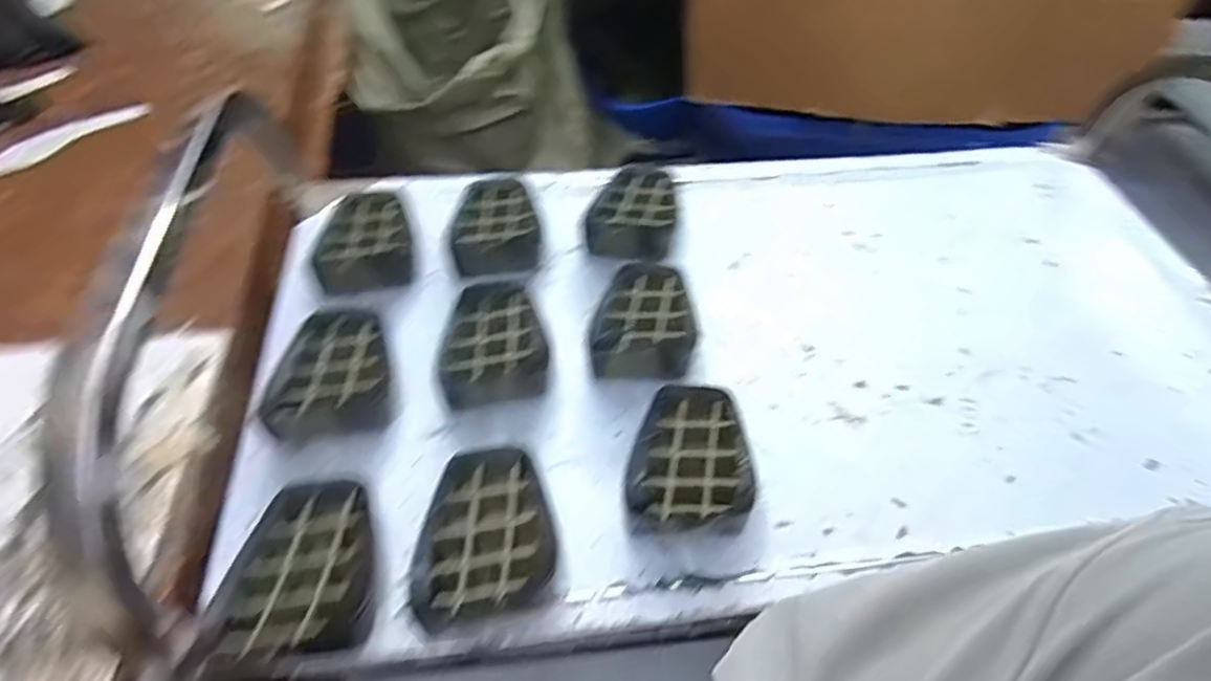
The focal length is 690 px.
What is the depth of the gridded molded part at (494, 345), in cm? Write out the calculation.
Edge pixels: (494, 283), (494, 403)
True size ≈ 9.2 cm
Apparent size = 403 − 283 = 120 px
Depth = focal length × true size / apparent size = 690 × 9.2 / 120 = 52.9 cm
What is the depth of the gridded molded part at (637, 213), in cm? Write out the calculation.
Edge pixels: (635, 165), (635, 259)
True size ≈ 8.7 cm
Apparent size = 259 − 165 = 94 px
Depth = focal length × true size / apparent size = 690 × 8.7 / 94 = 63.9 cm
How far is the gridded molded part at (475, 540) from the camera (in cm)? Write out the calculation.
Edge pixels: (484, 450), (484, 617)
True size ≈ 10.2 cm
Apparent size = 617 − 450 = 167 px
Depth = focal length × true size / apparent size = 690 × 10.2 / 167 = 42.1 cm
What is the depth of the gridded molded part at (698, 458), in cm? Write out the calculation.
Edge pixels: (687, 386), (687, 530)
True size ≈ 9.7 cm
Apparent size = 530 − 386 = 144 px
Depth = focal length × true size / apparent size = 690 × 9.7 / 144 = 46.5 cm
